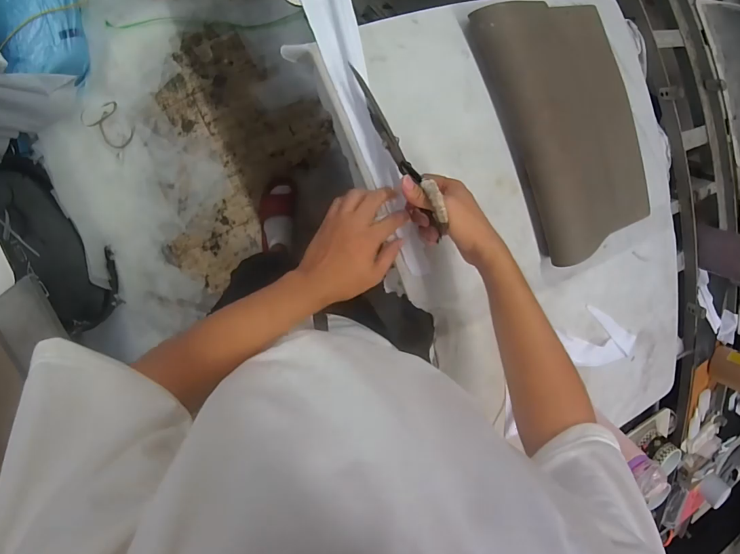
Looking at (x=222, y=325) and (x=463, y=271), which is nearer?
(x=222, y=325)

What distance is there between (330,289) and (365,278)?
0.040 m

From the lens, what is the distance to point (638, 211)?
620 mm

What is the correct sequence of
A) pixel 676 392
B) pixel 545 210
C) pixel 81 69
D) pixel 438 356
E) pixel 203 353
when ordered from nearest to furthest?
pixel 203 353
pixel 545 210
pixel 438 356
pixel 676 392
pixel 81 69

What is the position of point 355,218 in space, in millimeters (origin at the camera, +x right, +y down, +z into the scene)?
(-16, -64, 459)

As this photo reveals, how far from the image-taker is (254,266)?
1.017 metres

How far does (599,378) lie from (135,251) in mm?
1330

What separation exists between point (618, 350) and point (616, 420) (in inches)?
6.95

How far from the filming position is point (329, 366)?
0.375m

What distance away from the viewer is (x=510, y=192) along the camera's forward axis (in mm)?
576

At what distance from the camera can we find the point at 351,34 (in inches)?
18.67

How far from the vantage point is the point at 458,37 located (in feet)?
1.668

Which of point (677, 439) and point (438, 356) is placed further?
point (677, 439)

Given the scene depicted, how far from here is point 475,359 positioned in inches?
24.50

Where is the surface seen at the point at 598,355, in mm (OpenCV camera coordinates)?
(424, 135, 683)

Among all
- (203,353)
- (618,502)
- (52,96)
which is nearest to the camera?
(618,502)

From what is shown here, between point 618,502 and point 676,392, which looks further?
point 676,392

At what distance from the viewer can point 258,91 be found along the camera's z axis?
3.864ft

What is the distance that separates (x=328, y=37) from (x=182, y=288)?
40.86 inches

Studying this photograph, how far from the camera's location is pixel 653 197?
2.047 ft

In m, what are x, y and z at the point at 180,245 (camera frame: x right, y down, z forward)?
(-0.605, -0.110, 1.254)

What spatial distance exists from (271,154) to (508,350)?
1.050 meters

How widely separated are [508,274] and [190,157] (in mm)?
1104
